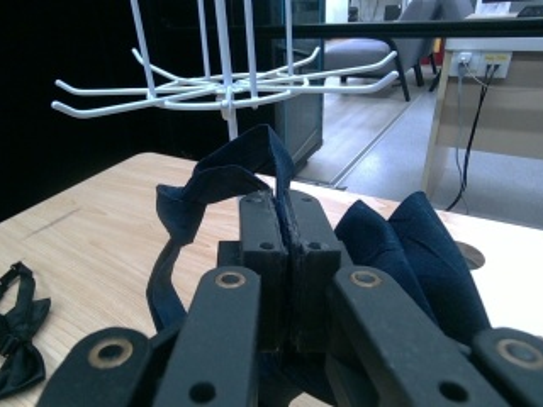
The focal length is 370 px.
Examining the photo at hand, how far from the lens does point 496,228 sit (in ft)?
1.391

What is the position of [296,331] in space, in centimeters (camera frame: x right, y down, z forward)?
(0.5, 2.9, 8.4)

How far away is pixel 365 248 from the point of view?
0.107 metres

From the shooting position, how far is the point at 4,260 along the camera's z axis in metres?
0.416

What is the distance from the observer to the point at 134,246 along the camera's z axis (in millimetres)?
428

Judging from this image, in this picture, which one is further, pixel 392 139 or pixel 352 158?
pixel 392 139

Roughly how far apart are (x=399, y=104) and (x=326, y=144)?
101.5 centimetres

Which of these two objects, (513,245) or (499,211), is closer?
(513,245)

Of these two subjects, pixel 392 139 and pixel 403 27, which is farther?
pixel 392 139

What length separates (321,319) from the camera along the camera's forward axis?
0.271 feet

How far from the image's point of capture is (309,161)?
214.7cm

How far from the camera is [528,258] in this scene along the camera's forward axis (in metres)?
0.379

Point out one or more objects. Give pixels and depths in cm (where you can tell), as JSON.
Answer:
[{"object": "strap", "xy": [224, 182]}, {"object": "bow", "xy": [406, 246], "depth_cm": 10.6}]

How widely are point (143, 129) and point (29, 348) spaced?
50.46 inches

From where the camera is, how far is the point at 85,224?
1.562 feet

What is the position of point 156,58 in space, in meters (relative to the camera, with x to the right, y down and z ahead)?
(-0.438, -0.554, 1.376)

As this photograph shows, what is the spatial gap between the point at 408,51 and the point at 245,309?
134.42 inches

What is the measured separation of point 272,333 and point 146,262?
1.144 ft
